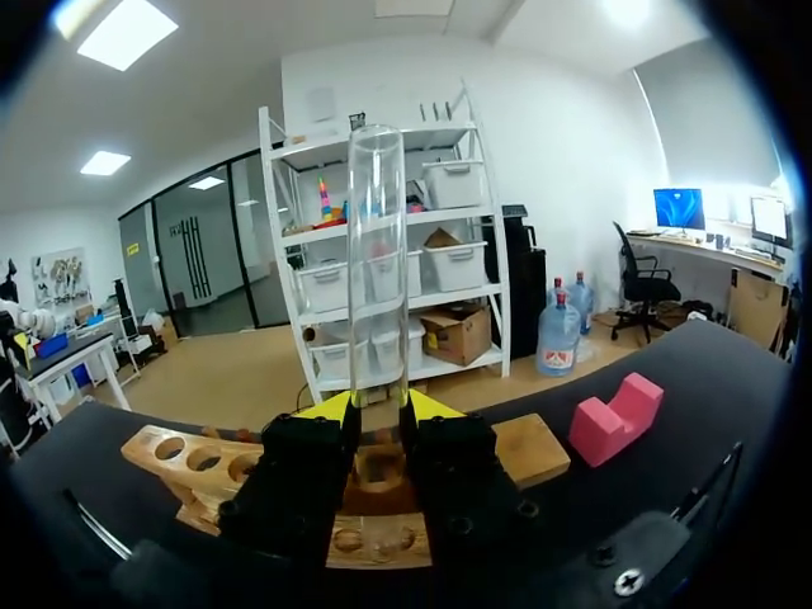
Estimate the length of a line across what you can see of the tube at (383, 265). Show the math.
Real span ≈ 2.2 cm
Endpoints: (348, 265), (405, 265)
Apparent span = 405 - 348 = 57 px
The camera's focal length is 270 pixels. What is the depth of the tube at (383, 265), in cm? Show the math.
Distance = focal length × real span / apparent span = 270 × 2.2 / 57 = 10.4 cm
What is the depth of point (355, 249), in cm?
10.3
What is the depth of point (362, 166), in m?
0.104
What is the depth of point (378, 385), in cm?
9.6
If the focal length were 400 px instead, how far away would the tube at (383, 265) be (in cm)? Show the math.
Distance = focal length × real span / apparent span = 400 × 2.2 / 57 = 15.4 cm
